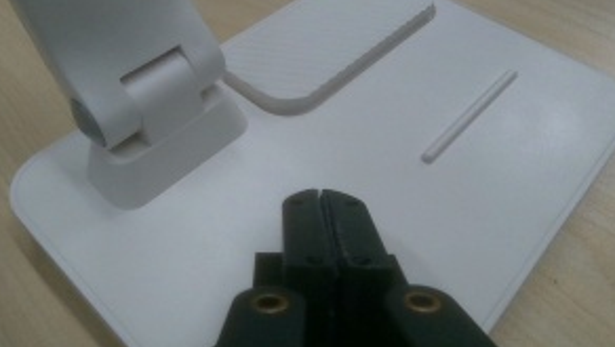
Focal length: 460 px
For this image, determine the depth of pixel (359, 116). Use centimeters. Reply in plain English. Answer: Around 14.4 cm.
How far off is the stem hinge at pixel (148, 114) from whoever took this picture? Use centimeters. Reply in plain English. Answer: 10.8 cm or so.
Depth reading at pixel (544, 85)? Use centimeters. Reply in plain English. Answer: Depth: 16.0 cm.
What's the straight distance from the stem hinge at pixel (148, 114) over to pixel (531, 26)? Use centimeters. Reply in plain English. Answer: Somewhere around 17.8 cm.
